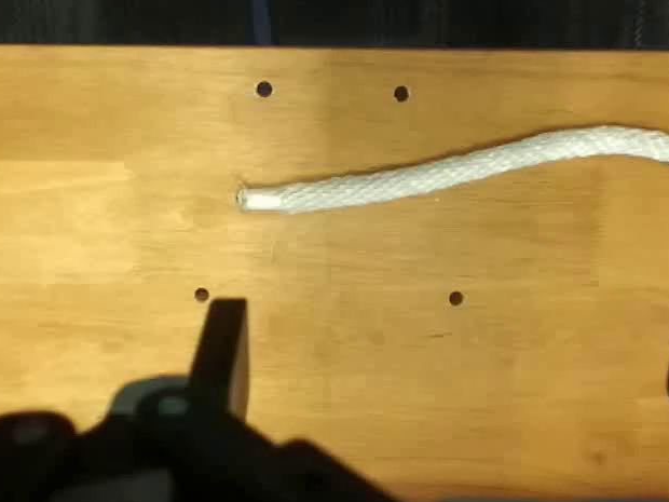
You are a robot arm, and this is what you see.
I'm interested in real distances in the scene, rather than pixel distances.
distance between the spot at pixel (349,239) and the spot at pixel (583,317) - 6.2in
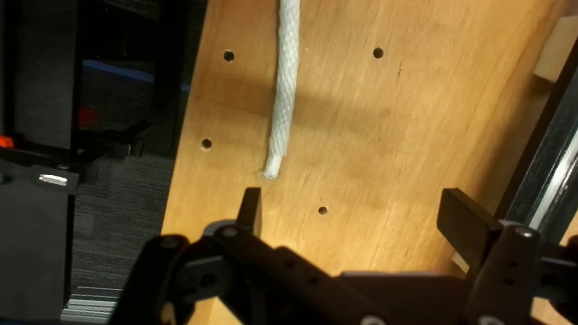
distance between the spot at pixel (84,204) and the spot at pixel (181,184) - 37.8in
